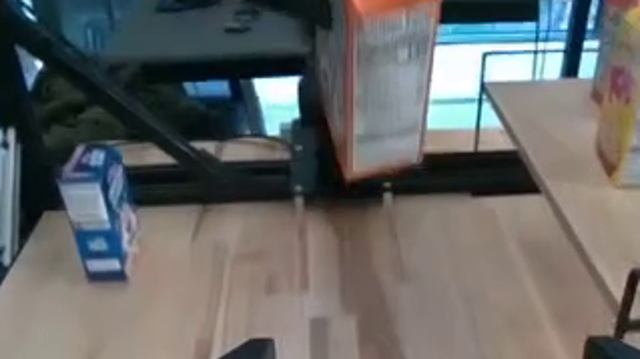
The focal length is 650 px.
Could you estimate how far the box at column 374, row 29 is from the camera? 29.3 centimetres
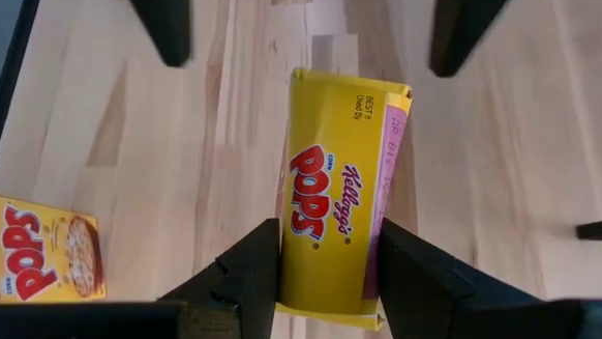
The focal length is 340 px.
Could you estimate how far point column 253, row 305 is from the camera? 7.0 centimetres
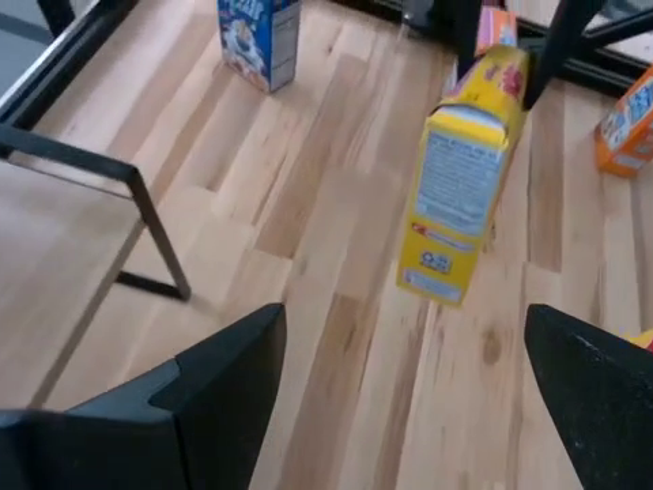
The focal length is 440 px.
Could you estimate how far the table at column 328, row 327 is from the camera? 38.8 centimetres
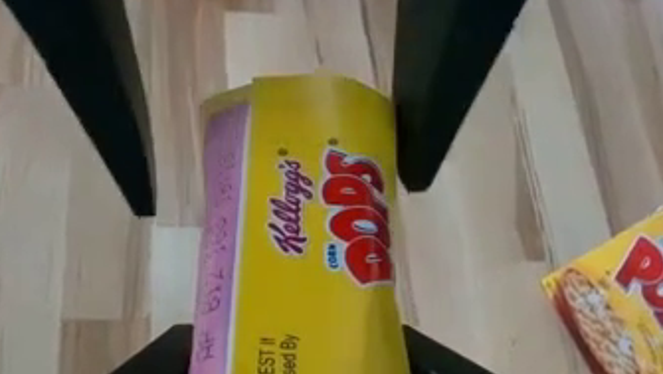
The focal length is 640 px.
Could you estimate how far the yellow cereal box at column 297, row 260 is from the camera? 8.9 centimetres
